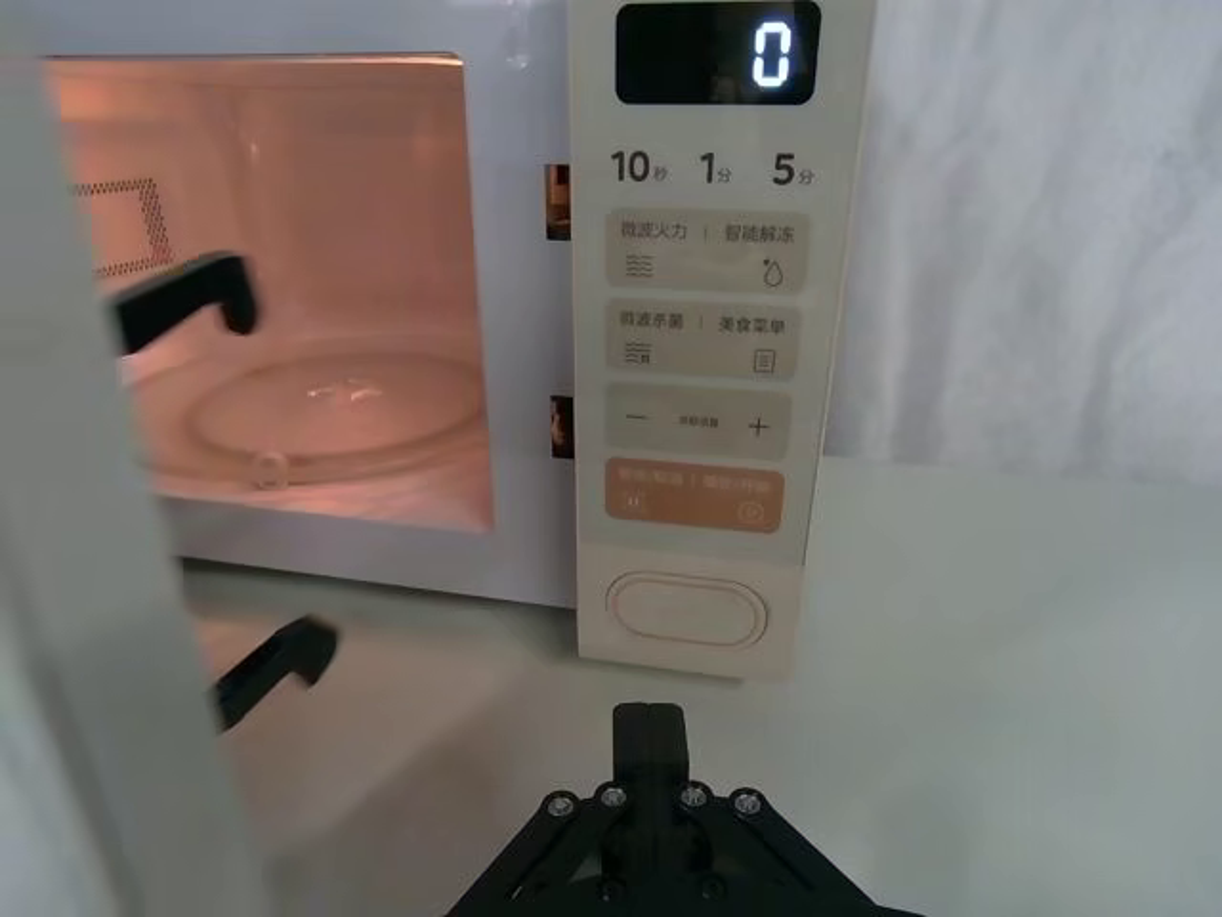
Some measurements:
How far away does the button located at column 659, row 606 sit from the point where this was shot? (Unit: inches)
Looks like 11 inches.
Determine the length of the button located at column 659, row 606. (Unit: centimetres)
Maybe 6 centimetres.
